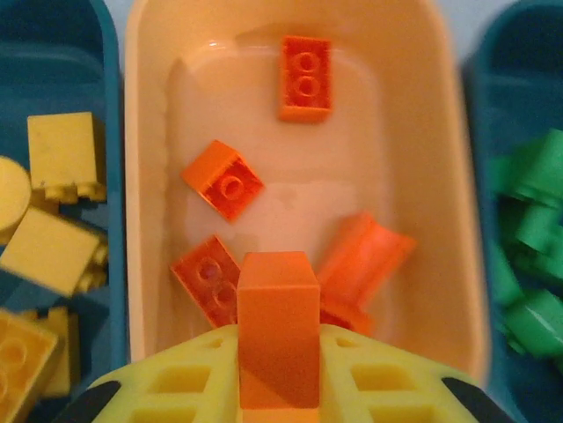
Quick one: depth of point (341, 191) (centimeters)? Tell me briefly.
The estimated depth of point (341, 191) from the camera is 22.6 centimeters.
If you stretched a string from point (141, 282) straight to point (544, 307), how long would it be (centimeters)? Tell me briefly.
The distance from point (141, 282) to point (544, 307) is 23.0 centimeters.
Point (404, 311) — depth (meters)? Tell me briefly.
The distance between the lens and point (404, 311) is 0.217 meters.
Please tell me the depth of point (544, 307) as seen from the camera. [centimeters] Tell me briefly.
From where the picture was taken, point (544, 307) is about 20.7 centimeters away.
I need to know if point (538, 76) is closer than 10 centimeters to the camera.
no
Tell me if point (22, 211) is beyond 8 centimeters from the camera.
yes
